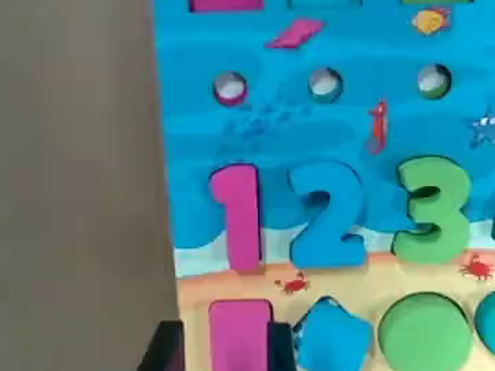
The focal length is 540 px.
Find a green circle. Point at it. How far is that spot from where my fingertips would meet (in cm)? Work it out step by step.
Where the fingertips would meet: at (226, 350), depth ≈ 15.6 cm
Green circle: at (425, 334), depth ≈ 20.7 cm
Forward = object depth − fingertip depth = 20.7 − 15.6 = 5.1 cm
Right of the fingertips ≈ 7.4 cm
Down from the fingertips ≈ 1.0 cm
Straight-line distance = √(forward² + right² + down²) = √(5.1² + 7.4² + 1.0²) = 9.0 cm
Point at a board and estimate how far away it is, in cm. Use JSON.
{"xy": [428, 113], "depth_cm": 19.4}
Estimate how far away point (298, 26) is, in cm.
18.7
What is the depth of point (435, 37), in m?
0.187
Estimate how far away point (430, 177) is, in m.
0.194
